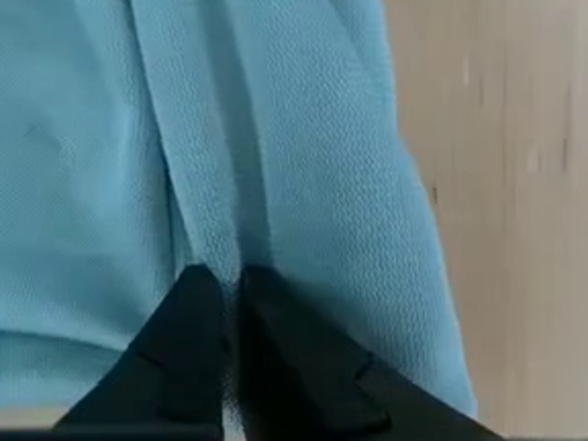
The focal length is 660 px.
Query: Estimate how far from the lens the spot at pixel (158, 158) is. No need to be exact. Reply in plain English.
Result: In camera coordinates, the spot at pixel (158, 158) has a depth of 11 centimetres.
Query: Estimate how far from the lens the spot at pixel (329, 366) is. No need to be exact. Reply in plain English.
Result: In camera coordinates, the spot at pixel (329, 366) has a depth of 7 centimetres.
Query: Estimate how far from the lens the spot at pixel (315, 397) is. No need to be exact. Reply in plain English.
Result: In camera coordinates, the spot at pixel (315, 397) has a depth of 7 centimetres.
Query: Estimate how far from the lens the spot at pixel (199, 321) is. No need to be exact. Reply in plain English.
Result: In camera coordinates, the spot at pixel (199, 321) has a depth of 8 centimetres.
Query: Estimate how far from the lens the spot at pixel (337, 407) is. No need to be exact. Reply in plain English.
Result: In camera coordinates, the spot at pixel (337, 407) has a depth of 6 centimetres.
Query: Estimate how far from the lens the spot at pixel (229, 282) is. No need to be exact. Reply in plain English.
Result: In camera coordinates, the spot at pixel (229, 282) has a depth of 10 centimetres.
